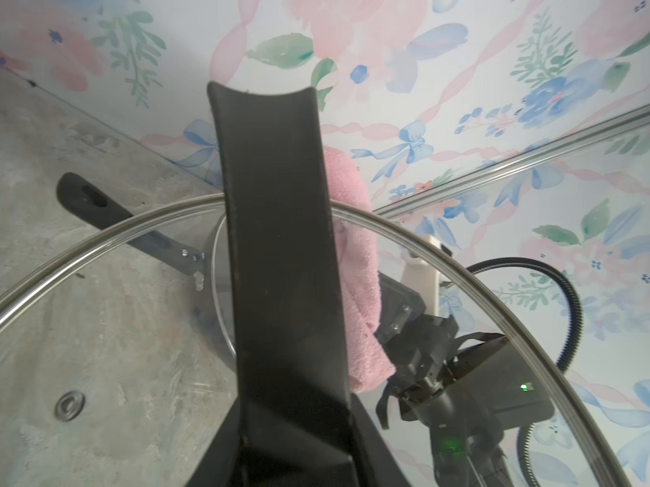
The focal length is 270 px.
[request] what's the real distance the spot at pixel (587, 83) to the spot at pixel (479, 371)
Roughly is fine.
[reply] ~61 centimetres
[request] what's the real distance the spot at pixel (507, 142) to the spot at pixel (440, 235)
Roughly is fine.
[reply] ~26 centimetres
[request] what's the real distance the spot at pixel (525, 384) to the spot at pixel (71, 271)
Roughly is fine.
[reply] ~35 centimetres
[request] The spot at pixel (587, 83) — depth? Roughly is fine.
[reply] ~58 centimetres
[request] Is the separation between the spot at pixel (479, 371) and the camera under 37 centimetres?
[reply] yes
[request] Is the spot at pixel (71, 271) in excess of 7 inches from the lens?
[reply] no
